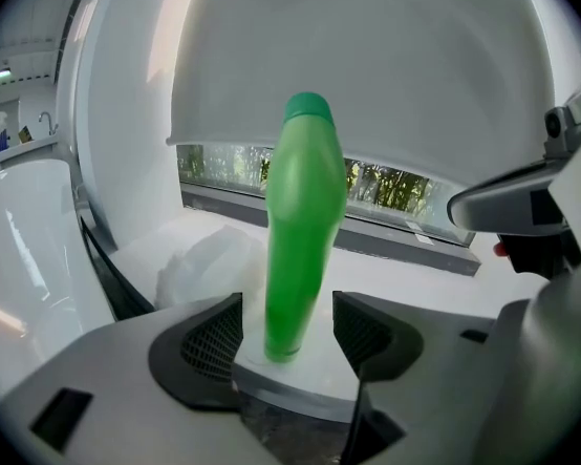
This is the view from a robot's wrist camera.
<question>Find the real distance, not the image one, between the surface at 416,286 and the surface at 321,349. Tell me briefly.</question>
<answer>Just about 0.234 m.</answer>
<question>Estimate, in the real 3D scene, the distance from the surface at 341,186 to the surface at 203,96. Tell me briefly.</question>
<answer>About 0.317 m, straight-line.</answer>
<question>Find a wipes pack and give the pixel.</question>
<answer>No wipes pack in view, so I can't say.</answer>
